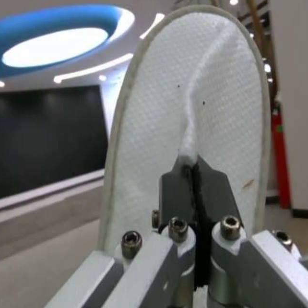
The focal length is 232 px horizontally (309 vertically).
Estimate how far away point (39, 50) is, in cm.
503.5
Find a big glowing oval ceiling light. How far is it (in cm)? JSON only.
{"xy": [54, 45], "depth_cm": 500.4}
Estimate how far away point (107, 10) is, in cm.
467.0
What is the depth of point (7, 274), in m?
2.05
